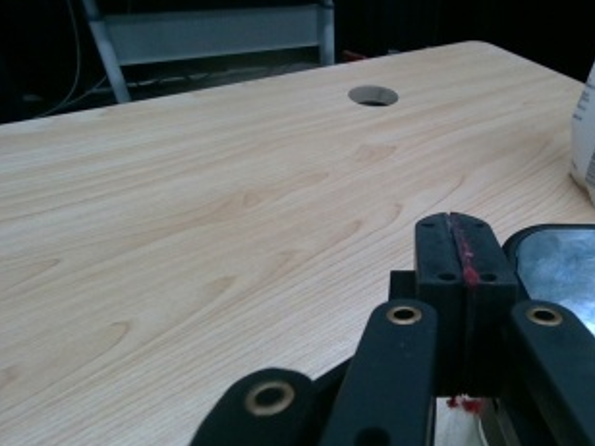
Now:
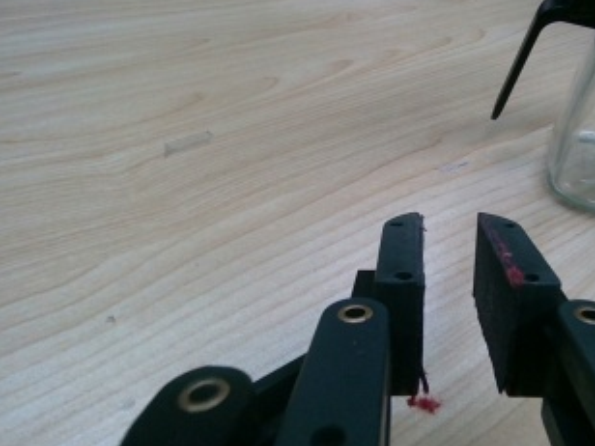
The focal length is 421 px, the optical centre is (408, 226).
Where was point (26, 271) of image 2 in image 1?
out of view
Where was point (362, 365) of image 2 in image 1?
on the gripper
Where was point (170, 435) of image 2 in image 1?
on the gripper
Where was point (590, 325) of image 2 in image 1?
on the gripper
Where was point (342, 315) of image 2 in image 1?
on the gripper
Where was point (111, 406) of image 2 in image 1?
out of view
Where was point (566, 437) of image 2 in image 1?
on the gripper
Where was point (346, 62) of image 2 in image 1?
[227, 281]
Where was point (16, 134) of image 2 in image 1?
out of view
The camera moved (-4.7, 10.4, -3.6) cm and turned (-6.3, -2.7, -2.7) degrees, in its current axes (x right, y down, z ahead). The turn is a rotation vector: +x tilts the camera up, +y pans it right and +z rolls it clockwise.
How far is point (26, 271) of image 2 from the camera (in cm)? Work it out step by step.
Match in image 1: out of view, so can't triangulate
Depth by eye ≈ 14.3 cm
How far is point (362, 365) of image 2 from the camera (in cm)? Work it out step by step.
Match in image 1: it moves with the camera, so can't triangulate
Depth by eye ≈ 5.8 cm
